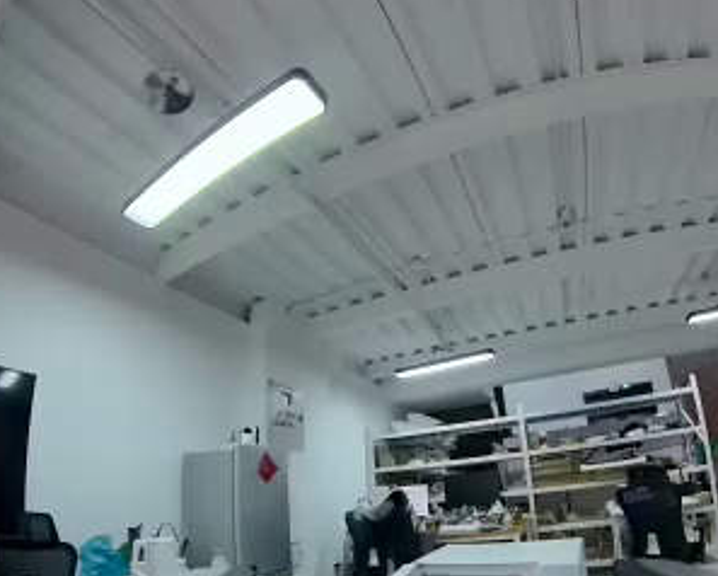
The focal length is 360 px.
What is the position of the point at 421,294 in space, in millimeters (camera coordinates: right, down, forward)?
(574, 45, 3388)

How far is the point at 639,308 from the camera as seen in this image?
3517 mm

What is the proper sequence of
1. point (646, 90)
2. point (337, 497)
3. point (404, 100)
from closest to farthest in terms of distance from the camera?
point (646, 90)
point (404, 100)
point (337, 497)

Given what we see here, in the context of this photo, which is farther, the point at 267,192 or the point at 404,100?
the point at 267,192

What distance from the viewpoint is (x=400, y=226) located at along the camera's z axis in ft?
9.022

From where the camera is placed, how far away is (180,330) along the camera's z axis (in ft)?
9.542

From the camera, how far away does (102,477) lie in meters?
1.916

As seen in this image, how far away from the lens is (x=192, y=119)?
6.034ft

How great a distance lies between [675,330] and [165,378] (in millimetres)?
5341

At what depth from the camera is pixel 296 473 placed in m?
3.119

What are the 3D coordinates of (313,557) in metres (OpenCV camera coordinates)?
(-0.537, 2.454, 2.819)

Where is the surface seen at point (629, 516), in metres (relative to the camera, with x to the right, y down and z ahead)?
(1.978, 1.592, 1.837)

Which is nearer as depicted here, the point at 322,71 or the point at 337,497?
the point at 322,71

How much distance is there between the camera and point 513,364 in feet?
14.370

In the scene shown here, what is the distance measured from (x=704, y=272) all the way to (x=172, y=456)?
504.5cm

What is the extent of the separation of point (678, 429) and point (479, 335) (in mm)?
2538

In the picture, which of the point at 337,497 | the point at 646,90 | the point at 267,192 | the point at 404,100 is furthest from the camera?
the point at 337,497

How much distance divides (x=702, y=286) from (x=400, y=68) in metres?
3.780

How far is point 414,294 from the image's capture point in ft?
11.231

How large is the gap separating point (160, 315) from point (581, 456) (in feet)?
13.808

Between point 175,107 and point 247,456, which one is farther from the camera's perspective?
point 247,456

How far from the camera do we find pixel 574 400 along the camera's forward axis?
4.203m

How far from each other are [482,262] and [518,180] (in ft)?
3.086
